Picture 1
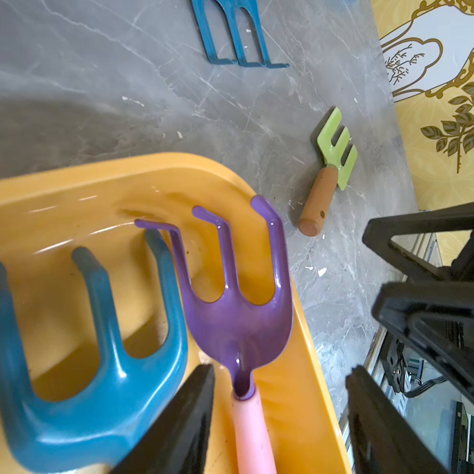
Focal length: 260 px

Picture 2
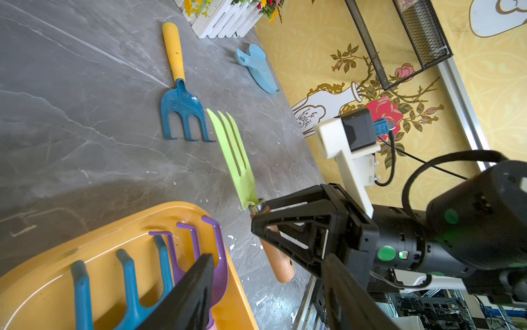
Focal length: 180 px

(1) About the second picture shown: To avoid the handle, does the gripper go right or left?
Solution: Right
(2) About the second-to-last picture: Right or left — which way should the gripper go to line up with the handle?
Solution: Right
